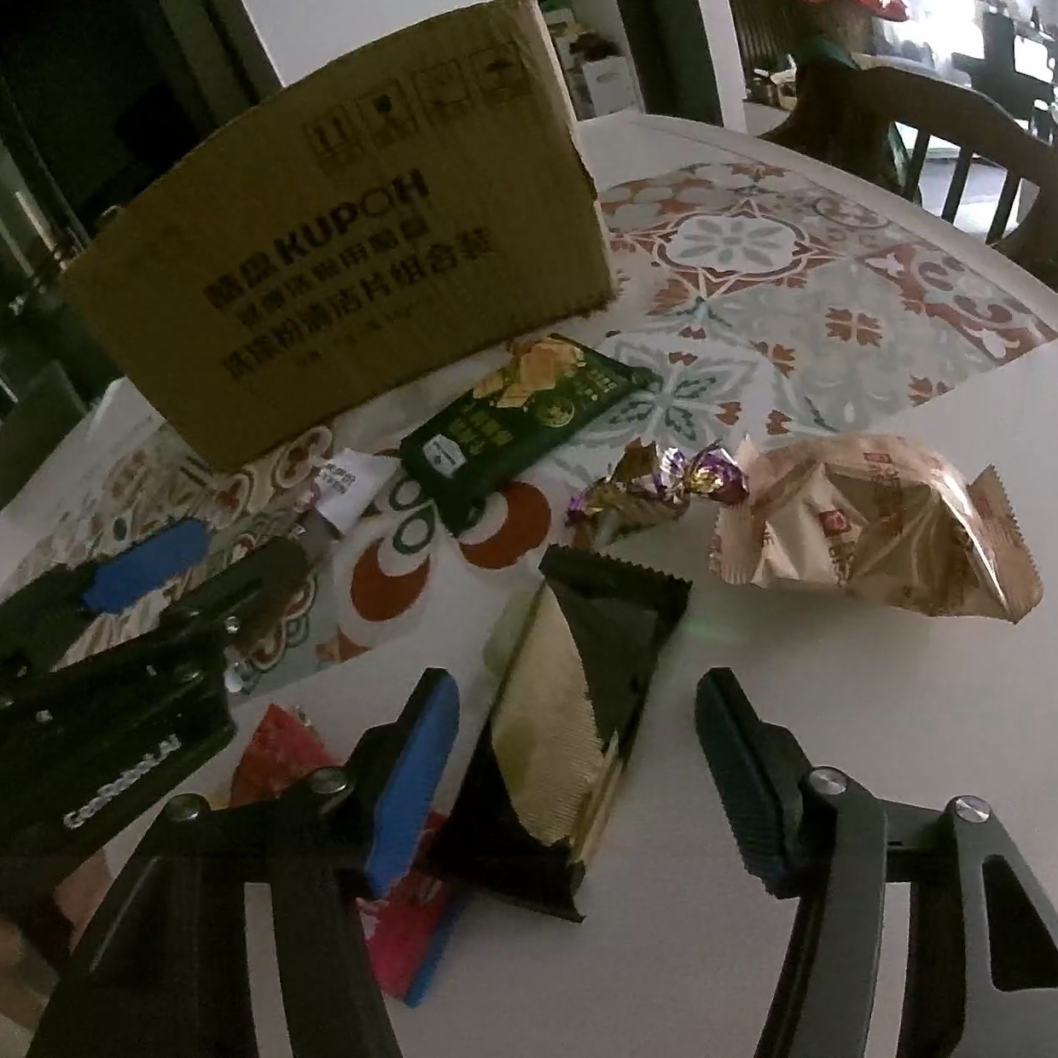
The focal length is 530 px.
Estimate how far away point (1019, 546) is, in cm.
9.3
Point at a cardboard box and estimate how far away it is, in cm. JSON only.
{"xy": [347, 273], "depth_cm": 17.8}
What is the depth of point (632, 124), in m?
0.439
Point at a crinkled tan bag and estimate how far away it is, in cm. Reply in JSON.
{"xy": [867, 530], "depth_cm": 10.4}
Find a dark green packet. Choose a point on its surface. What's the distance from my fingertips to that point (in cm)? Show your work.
Where the fingertips would meet: at (582, 681), depth ≈ 12.9 cm
Dark green packet: at (518, 426), depth ≈ 18.0 cm
Ahead = object depth − fingertip depth = 18.0 − 12.9 = 5.1 cm
Right of the fingertips ≈ -2.2 cm
Down from the fingertips ≈ -7.5 cm
Total distance = √(ahead² + right² + down²) = √(5.1² + (-2.2)² + (-7.5)²) = 9.3 cm
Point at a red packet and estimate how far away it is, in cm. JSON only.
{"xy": [398, 929], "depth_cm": 9.7}
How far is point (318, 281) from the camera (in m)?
0.176
